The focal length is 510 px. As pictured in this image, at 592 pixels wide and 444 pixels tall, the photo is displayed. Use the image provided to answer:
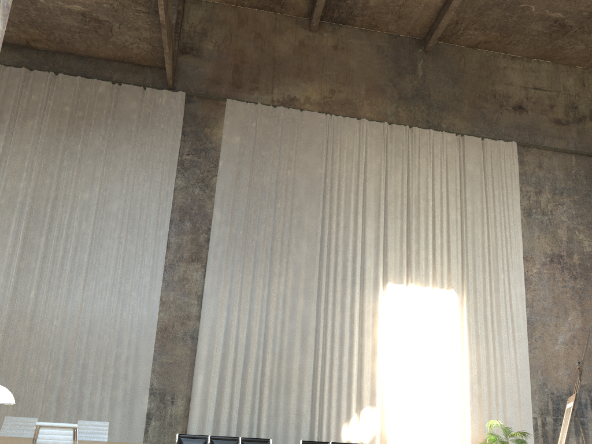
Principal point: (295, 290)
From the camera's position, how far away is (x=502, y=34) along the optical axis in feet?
44.8

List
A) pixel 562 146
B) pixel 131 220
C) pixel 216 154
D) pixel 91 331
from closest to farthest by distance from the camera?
pixel 91 331
pixel 131 220
pixel 216 154
pixel 562 146

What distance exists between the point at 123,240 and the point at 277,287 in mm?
3523

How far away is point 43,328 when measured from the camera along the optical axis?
10.4 meters

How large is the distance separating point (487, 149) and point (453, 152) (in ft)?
3.25

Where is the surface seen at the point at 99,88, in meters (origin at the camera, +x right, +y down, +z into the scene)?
(-4.59, -4.72, 11.87)

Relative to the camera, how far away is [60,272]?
10.7 metres

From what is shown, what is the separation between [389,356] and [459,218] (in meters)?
4.04

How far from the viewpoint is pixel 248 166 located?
1199 centimetres

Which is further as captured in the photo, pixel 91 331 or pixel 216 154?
pixel 216 154

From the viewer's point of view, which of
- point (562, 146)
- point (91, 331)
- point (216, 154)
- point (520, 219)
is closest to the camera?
point (91, 331)

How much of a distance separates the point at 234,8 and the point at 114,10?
3.63 metres

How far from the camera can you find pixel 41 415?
10.0 meters

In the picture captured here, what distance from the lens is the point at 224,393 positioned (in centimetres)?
1063

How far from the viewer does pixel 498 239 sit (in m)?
12.7

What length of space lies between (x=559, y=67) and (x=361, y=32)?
5.89m

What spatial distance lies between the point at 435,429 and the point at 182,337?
5.94 metres

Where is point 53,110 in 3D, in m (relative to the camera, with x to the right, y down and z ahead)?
(-5.53, -4.12, 11.59)

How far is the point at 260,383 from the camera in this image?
10.9 meters

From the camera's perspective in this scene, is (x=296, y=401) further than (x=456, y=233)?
No

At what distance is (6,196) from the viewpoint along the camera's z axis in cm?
1092

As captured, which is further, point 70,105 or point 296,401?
point 70,105

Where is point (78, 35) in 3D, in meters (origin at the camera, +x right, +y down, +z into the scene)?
(-4.93, -5.78, 11.51)
